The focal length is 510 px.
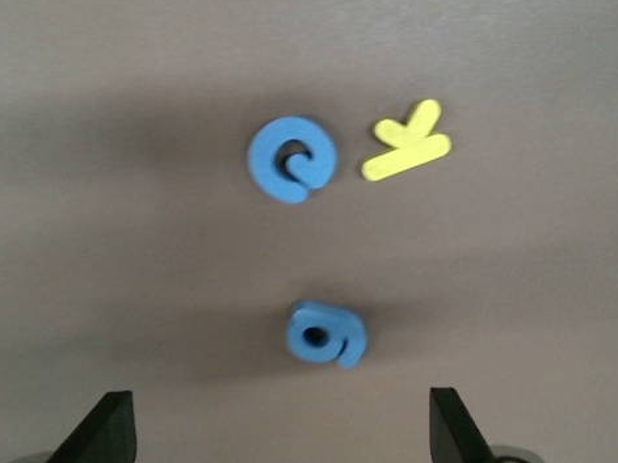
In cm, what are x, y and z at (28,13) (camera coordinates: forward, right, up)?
(18.0, -10.1, 7.8)

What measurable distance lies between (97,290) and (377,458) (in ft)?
0.487

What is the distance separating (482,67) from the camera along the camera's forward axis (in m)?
0.185

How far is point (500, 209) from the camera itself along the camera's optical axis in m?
0.202

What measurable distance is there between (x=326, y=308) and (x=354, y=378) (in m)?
0.038

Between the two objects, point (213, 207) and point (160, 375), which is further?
point (160, 375)

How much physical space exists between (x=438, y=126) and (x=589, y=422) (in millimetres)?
158

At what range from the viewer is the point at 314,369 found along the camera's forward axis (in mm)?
226

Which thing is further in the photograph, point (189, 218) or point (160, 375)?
point (160, 375)

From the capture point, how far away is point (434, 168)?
7.76 inches

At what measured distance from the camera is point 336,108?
0.624 ft

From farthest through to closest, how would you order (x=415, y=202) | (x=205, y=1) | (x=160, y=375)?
1. (x=160, y=375)
2. (x=415, y=202)
3. (x=205, y=1)

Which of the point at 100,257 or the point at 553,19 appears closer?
the point at 553,19

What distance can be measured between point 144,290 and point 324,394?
91 millimetres

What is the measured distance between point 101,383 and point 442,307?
0.154m

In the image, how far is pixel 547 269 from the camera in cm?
21.0

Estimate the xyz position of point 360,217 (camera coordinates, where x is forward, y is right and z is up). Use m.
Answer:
(0.204, 0.021, 0.006)

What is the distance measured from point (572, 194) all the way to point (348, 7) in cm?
11.4

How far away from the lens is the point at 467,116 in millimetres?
191

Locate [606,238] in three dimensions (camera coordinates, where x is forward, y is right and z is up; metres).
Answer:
(0.206, 0.122, -0.003)

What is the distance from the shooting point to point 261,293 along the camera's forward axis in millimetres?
214

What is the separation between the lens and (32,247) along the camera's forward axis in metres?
0.208

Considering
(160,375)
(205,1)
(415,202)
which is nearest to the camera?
(205,1)
